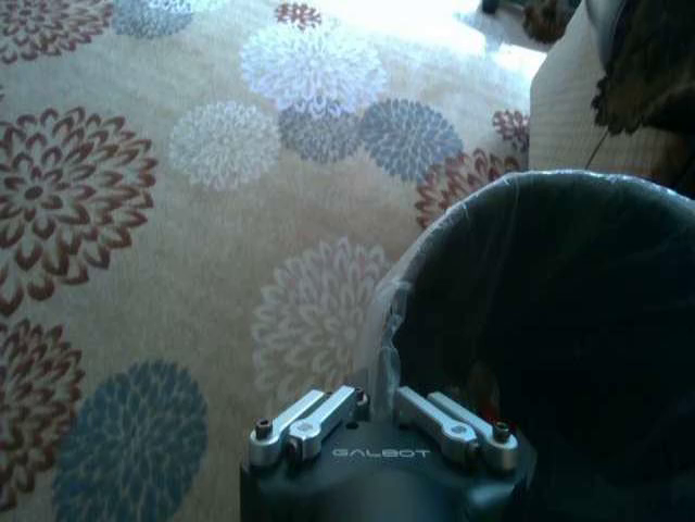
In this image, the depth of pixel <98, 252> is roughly 28.2 in.
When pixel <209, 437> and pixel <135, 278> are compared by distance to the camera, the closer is pixel <209, 437>.
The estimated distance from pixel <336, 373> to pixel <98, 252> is 20.6 in.
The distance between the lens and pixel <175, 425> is 24.9 in.
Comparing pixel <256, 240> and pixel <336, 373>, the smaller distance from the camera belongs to pixel <336, 373>.
